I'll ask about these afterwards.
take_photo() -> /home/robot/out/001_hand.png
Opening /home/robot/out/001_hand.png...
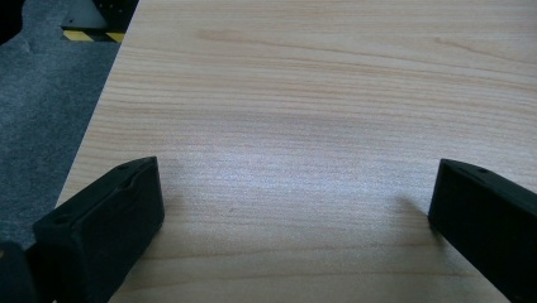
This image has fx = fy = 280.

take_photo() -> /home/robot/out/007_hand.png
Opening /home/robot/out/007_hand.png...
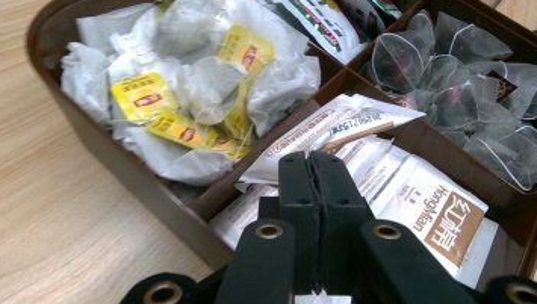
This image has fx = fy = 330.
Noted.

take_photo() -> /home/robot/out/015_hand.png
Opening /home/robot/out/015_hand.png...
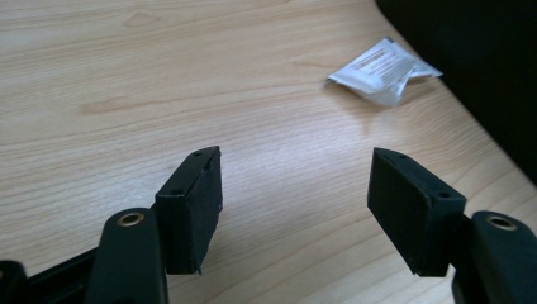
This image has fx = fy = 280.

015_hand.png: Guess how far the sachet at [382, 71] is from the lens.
0.162 m
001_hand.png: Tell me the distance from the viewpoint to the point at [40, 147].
0.911 m
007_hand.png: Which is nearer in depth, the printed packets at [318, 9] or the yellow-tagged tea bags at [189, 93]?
the yellow-tagged tea bags
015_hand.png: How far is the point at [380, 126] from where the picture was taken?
0.155 m
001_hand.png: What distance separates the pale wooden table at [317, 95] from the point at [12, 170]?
1.134 m
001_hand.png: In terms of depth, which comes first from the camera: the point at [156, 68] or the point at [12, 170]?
the point at [156, 68]
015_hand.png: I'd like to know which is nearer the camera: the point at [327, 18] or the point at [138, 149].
the point at [138, 149]
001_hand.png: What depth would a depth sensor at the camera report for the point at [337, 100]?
0.117 m
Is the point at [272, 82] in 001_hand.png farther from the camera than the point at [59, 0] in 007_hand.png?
no
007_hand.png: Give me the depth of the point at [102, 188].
0.186 m
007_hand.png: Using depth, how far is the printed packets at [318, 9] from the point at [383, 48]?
0.051 m
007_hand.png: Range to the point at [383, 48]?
0.203 m
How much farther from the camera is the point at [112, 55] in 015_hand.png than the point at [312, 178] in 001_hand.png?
0.047 m
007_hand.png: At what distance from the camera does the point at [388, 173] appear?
0.186 m
